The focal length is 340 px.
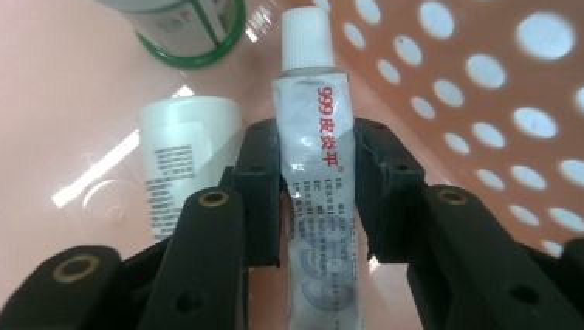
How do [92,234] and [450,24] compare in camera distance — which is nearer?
[450,24]

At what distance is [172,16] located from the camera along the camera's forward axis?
0.087 m

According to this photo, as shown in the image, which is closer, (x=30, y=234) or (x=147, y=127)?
(x=147, y=127)

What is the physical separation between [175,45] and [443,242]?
93mm

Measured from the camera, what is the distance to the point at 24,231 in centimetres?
11.8

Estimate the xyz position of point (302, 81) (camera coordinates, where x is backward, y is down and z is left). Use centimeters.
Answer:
(-9.1, -2.3, -0.3)

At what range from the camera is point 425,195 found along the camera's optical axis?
0.074 m

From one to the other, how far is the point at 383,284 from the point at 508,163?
0.059 metres

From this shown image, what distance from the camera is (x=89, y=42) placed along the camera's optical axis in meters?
0.121

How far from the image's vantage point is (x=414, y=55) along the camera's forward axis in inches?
3.35

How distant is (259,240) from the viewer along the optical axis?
0.263ft

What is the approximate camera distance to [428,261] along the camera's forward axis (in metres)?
0.071

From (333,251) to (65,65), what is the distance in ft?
0.373

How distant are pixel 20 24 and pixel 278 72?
93 mm

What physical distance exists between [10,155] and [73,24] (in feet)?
0.171

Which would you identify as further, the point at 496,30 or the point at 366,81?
the point at 366,81

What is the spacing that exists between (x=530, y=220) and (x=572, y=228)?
0.043 ft

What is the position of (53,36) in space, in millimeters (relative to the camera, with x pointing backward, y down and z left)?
(-121, -46, 85)

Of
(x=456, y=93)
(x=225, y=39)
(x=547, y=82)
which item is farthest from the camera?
(x=225, y=39)

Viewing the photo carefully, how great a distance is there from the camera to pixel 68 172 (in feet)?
0.392

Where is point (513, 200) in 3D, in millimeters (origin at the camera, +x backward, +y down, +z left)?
(-99, 11, -66)

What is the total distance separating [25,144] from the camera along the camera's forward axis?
119 millimetres

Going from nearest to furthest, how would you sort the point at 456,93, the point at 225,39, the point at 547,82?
1. the point at 547,82
2. the point at 456,93
3. the point at 225,39
